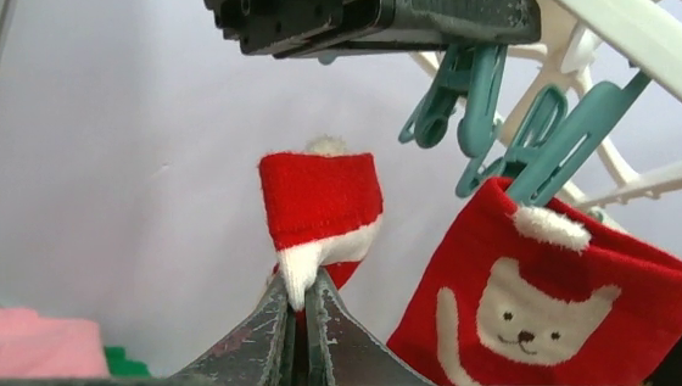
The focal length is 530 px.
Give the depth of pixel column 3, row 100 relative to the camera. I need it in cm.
Close to 64.7 cm.

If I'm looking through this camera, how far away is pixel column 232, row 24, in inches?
Depth: 6.0 in.

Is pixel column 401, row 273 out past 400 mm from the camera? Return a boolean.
true

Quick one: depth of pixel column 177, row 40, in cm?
62.7 cm or so.

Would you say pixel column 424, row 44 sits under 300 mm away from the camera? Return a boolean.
true

